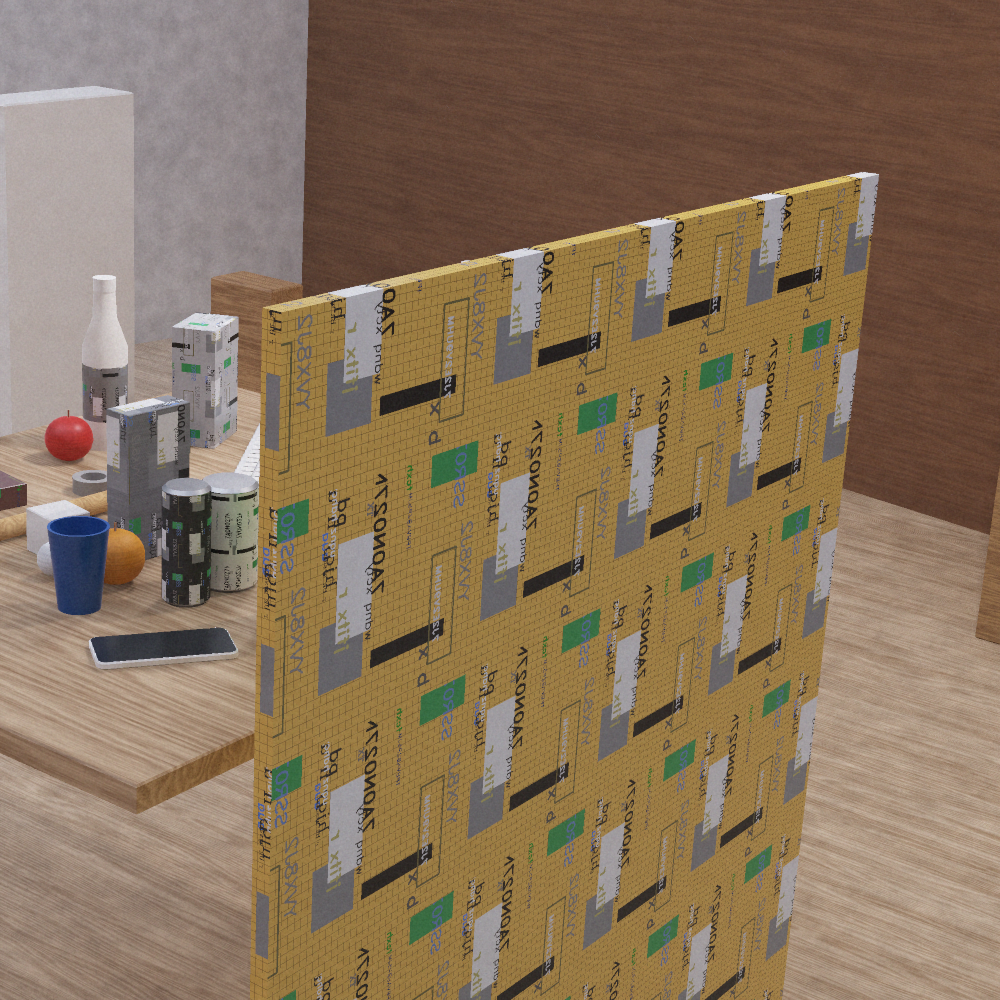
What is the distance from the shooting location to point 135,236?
597.1cm

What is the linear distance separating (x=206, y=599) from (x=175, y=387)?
0.589m

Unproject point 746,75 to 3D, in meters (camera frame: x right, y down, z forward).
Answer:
(0.629, -1.083, 5.078)

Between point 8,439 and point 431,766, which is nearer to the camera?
point 431,766

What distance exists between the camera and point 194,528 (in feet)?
7.012

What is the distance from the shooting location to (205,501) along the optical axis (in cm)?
213.7

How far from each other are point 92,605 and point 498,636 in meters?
0.504

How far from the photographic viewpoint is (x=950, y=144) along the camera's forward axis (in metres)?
4.700

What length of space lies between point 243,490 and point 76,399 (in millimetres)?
2508

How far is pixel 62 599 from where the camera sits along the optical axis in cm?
212.8

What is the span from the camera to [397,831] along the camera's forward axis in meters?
1.819

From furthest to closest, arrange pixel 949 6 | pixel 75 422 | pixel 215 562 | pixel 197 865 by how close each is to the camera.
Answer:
pixel 949 6 → pixel 197 865 → pixel 75 422 → pixel 215 562

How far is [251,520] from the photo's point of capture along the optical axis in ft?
7.215

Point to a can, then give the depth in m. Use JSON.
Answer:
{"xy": [186, 542], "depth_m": 2.140}

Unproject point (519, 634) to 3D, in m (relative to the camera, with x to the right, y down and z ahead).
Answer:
(0.019, 0.129, 1.911)

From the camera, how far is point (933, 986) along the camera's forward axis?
114.24 inches

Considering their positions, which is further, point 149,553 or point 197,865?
point 197,865

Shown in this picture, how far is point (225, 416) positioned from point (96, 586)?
25.29 inches
